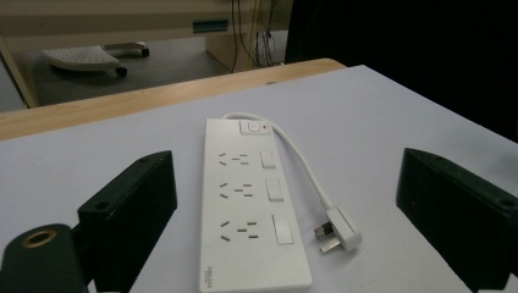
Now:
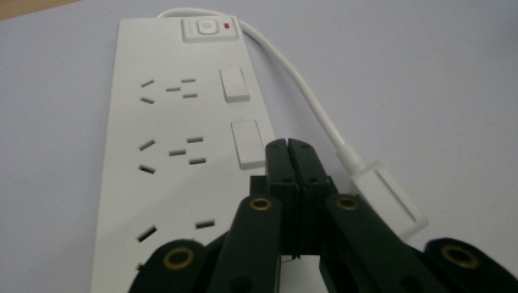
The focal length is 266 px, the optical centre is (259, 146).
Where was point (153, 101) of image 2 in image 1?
[225, 164]
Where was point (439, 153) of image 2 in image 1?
[385, 210]
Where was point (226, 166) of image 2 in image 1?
[262, 199]
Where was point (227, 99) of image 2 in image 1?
[264, 167]
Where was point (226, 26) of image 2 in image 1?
[264, 127]
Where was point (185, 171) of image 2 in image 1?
[242, 199]
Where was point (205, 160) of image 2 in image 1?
[252, 195]
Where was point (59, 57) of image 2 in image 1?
[167, 135]
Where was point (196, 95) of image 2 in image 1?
[247, 163]
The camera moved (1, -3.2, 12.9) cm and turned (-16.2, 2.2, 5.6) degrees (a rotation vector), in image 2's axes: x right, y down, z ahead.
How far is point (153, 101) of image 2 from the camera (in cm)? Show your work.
In image 1: (225, 164)
Lens distortion: small
Corrected for the turn = (225, 164) rotated by (16.2, -2.2, -5.6) degrees = (212, 92)
Shift in x = 212 - 153 = 59 px
Pixels from centre = 212 - 259 = -47 px
Depth = (focal length * move right - pixels from centre * move ahead) / shift = (266 * 1 - (-47) * 12.9) / 59 = (266 - (-606.3)) / 59 = 872.3 / 59 = 14.8 cm
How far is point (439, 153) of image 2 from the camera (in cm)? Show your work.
In image 1: (385, 210)
Lens distortion: small
Corrected for the turn = (385, 210) rotated by (16.2, -2.2, -5.6) degrees = (372, 122)
Shift in x = 372 - 439 = -67 px
Pixels from centre = 372 - 259 = 113 px
Depth = (focal length * move right - pixels from centre * move ahead) / shift = (266 * 1 - 113 * 12.9) / (-67) = (266 - 1457.7) / (-67) = -1191.7 / (-67) = 17.8 cm
